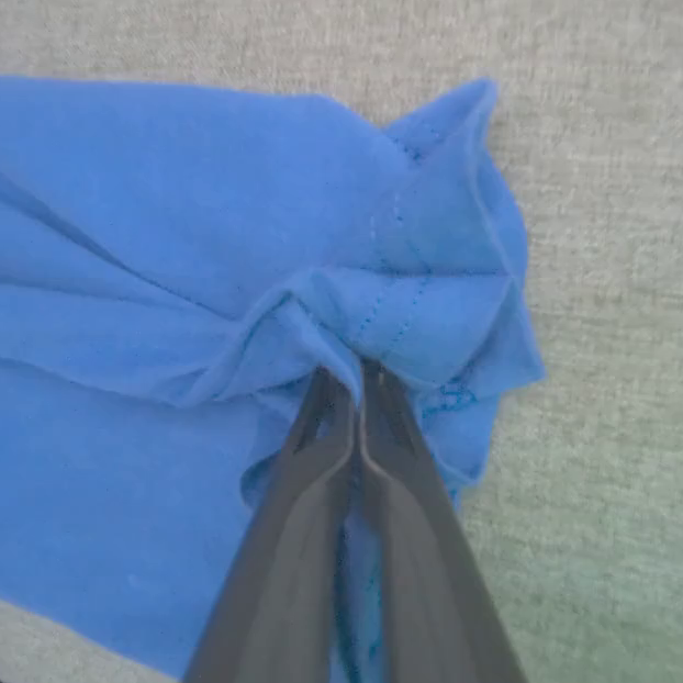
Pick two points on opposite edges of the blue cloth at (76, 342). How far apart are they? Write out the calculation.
Physical size ≈ 13.4 cm
Opposite edges: (57, 619), (94, 82)
Size in the image = sqrt((94 - 57)^2 + (619 - 82)^2) = 538 px
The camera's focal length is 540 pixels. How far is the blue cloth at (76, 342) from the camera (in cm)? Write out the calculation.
Distance = focal length * physical size / size in the image = 540 * 13.4 / 538 = 13.4 cm
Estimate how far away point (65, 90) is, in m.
0.127
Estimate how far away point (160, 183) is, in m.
0.118
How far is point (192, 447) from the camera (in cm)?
12.2
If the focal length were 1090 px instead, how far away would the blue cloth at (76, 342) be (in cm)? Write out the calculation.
Distance = focal length * physical size / size in the image = 1090 * 13.4 / 538 = 27.1 cm
